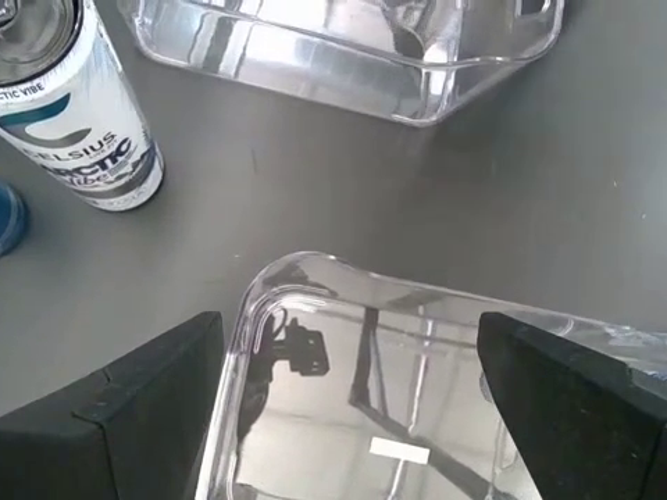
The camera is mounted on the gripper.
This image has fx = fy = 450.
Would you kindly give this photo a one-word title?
Containers
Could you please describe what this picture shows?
Two clear plastic containers, a mostly white drink can and part of a blue object sit on a grey surface, with dark gripper fingers at the lower edges.
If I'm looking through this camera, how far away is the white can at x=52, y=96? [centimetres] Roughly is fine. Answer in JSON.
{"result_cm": 15}
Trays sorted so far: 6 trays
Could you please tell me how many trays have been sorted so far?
6 trays
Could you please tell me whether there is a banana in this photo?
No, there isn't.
